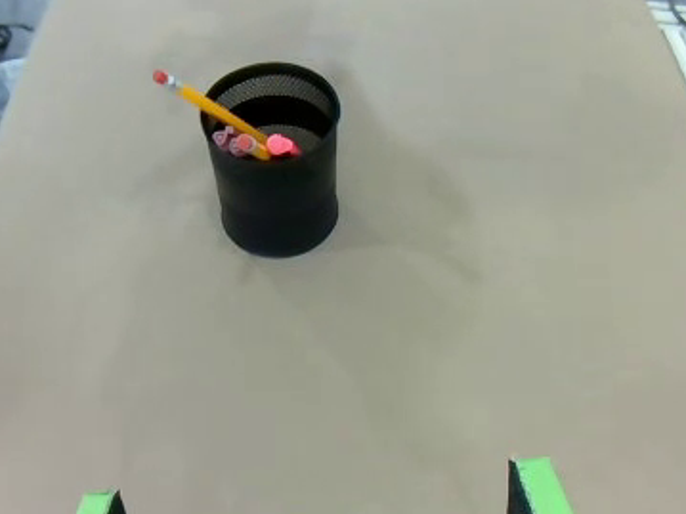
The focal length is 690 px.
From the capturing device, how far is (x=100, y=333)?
43.1 cm

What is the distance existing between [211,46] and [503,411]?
387 mm

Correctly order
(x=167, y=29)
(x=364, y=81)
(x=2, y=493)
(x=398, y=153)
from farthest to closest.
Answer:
(x=167, y=29) → (x=364, y=81) → (x=398, y=153) → (x=2, y=493)

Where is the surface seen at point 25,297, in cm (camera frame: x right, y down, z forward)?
(-21.9, 2.6, 44.4)

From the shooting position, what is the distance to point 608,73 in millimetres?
569

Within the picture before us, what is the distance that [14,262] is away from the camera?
0.460 m

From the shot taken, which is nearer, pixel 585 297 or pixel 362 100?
pixel 585 297

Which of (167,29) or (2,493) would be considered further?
(167,29)

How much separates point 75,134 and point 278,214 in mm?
214

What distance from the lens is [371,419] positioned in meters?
0.403

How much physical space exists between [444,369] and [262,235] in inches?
5.62

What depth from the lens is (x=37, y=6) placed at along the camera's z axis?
1.996 metres

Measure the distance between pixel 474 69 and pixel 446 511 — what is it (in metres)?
0.360

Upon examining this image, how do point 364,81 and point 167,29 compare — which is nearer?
point 364,81

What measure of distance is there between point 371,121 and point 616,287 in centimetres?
22.0

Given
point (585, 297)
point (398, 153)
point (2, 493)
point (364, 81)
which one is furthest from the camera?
point (364, 81)

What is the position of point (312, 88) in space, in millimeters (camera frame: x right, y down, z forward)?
(-18, -104, 421)

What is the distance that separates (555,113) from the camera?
0.539 metres

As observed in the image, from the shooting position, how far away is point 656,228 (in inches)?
18.94

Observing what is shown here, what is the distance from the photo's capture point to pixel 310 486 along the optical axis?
0.381m

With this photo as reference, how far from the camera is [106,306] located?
1.448ft

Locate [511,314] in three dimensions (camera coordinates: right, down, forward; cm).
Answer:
(11.0, 3.6, 44.2)

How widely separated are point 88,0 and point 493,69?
15.35 inches
